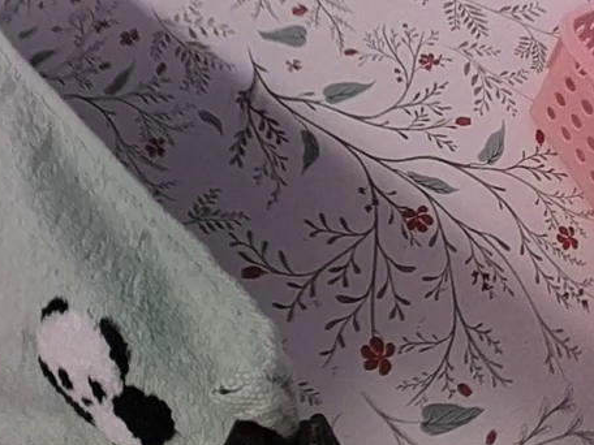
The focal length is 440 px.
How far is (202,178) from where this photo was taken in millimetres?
256

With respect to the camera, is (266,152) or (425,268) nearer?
(425,268)

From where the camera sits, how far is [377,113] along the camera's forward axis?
25.5 cm

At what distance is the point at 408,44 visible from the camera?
268mm

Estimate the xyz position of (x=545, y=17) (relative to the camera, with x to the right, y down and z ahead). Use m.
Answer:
(0.182, -0.146, 0.264)

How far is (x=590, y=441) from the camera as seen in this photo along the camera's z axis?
0.611 feet

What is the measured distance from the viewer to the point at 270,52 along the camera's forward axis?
277 millimetres

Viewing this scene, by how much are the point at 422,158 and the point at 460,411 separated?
0.140m

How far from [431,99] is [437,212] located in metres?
0.072

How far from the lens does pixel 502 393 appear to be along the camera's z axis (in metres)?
0.202

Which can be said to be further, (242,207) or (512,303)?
(242,207)

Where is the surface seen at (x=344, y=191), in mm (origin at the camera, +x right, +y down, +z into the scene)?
(26, -17, 244)

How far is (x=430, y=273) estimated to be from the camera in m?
0.225

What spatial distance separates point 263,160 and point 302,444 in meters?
0.192

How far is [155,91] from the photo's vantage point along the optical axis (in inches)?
10.96

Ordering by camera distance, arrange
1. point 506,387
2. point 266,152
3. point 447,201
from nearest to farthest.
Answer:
point 506,387
point 447,201
point 266,152

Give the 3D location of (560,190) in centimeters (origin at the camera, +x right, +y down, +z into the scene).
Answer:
(15.5, -1.7, 22.9)

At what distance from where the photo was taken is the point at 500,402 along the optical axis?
20.1cm

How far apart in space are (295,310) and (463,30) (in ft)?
0.696

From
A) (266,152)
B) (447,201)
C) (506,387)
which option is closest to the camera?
(506,387)

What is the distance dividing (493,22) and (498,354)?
217 millimetres

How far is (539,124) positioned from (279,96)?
16.1 centimetres

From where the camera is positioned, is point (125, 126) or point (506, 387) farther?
point (125, 126)
